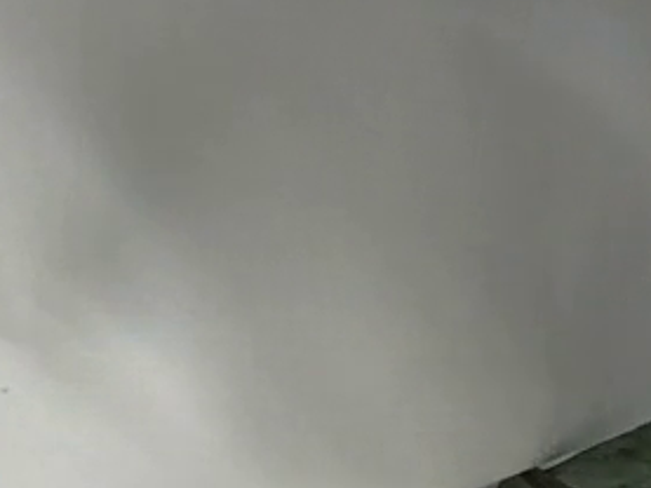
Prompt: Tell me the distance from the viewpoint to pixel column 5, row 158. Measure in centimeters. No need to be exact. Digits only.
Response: 14

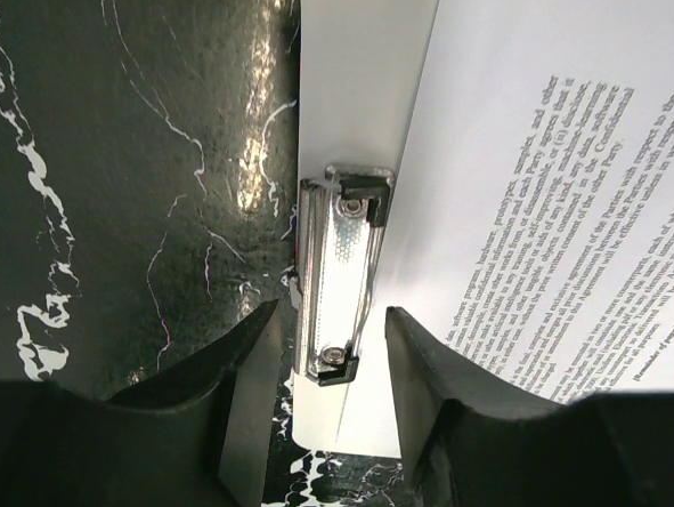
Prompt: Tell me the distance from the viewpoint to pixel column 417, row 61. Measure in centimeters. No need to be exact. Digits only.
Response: 12

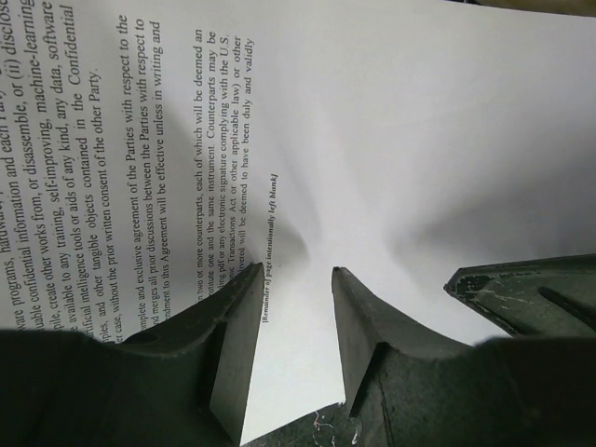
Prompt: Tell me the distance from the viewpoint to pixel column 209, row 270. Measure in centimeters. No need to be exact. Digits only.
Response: 14

